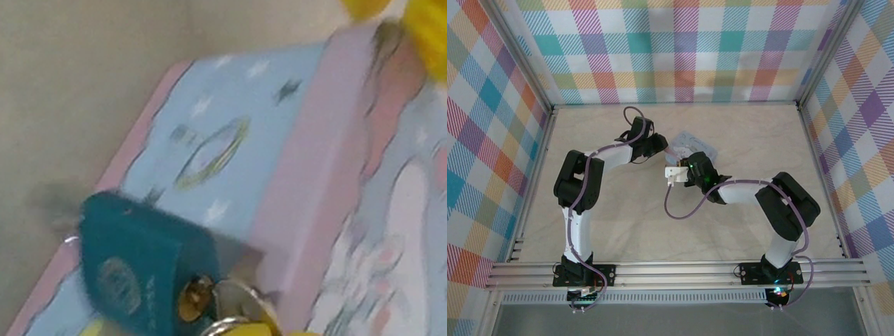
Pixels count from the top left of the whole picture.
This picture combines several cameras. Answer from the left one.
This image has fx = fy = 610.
the teal padlock seen at column 135, row 276 depth (from camera) - 0.112 m
distance camera to the spot at pixel column 204, row 5 - 0.202 m
depth reading for the spot at pixel column 198, row 210 - 0.134 m
depth of the pale blue cartoon-printed box seen at column 401, row 230 - 0.144 m
depth reading for the spot at pixel column 439, row 223 - 0.162 m
range to the silver key seen at column 243, row 305 - 0.102 m
estimated depth of the spot at pixel column 139, row 107 - 0.181 m
the spot at pixel column 301, row 125 depth from viewpoint - 0.133 m
